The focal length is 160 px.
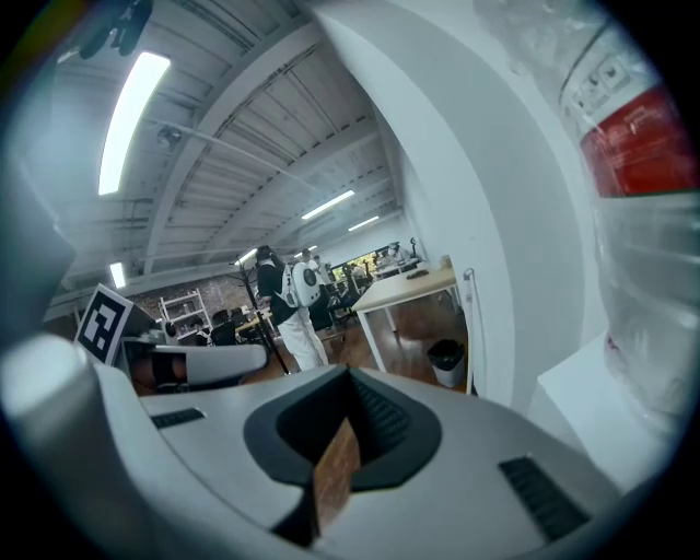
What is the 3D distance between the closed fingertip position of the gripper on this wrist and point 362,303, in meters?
1.277

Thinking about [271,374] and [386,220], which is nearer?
[271,374]

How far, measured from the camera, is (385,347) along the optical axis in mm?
1938

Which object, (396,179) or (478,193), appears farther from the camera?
(396,179)

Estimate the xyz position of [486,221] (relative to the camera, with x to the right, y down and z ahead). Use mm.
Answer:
(297, -125, 292)

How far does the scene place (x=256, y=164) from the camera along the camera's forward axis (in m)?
2.017

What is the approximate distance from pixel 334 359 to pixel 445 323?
1.542 metres

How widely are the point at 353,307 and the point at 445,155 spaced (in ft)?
3.864

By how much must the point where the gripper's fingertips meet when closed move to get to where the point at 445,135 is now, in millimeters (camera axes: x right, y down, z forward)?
(224, -380, 168)

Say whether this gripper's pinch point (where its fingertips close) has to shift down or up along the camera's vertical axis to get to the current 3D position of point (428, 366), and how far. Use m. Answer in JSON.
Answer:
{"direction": "down", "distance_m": 0.742}

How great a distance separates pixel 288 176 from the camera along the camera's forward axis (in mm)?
2338

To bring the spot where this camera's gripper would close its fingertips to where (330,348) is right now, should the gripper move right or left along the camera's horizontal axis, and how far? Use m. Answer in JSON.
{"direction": "left", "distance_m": 0.306}

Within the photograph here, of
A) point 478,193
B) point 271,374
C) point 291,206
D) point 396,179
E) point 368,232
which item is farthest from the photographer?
point 368,232

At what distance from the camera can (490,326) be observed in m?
0.429

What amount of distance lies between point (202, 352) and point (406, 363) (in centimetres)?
171.9

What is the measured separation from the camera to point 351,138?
1.920 m

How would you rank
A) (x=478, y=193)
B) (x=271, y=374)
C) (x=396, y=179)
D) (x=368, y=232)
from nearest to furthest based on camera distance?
(x=478, y=193) → (x=271, y=374) → (x=396, y=179) → (x=368, y=232)

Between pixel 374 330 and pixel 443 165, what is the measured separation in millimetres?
2465

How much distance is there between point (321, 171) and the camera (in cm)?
280.1

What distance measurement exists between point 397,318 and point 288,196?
328.9 centimetres

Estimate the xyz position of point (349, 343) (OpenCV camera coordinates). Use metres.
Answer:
(-0.016, 1.015, 2.459)

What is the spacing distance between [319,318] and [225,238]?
2.836 metres

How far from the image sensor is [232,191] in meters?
2.316

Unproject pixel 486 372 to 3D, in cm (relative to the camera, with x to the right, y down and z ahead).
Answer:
(58.8, 40.7, 54.0)

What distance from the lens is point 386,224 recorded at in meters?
4.395

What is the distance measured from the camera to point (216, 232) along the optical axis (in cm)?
323.6
